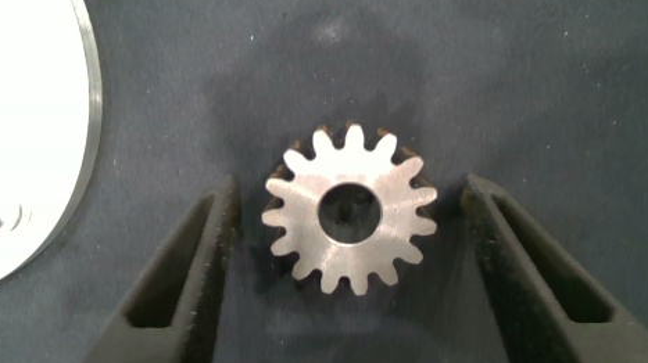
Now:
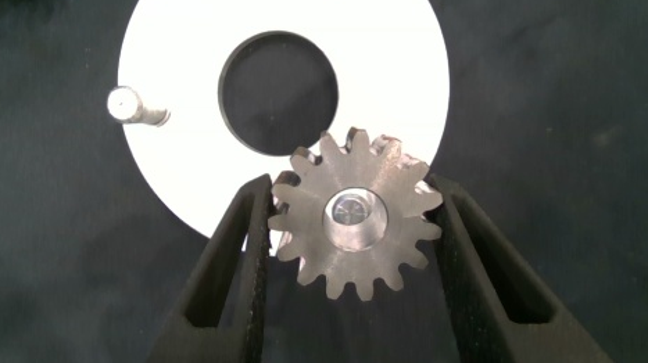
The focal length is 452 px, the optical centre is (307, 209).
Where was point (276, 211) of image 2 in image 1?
on the gripper
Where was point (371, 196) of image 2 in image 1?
moved
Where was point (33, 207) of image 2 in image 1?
out of view
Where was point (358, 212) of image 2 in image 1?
moved
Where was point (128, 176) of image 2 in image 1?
out of view
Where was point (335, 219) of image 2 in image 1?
moved
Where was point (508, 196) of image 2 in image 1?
[227, 148]
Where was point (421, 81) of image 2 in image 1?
[36, 7]
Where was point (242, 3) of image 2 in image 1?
out of view
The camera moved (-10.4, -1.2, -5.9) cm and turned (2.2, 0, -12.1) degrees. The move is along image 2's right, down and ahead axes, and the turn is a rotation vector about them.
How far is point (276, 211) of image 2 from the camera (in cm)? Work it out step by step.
Same point in image 1: it moves with the camera, so can't triangulate
Estimated depth: about 11.2 cm
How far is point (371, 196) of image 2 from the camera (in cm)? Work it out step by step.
Same point in image 1: it moved, so can't triangulate
Estimated depth: about 11.0 cm
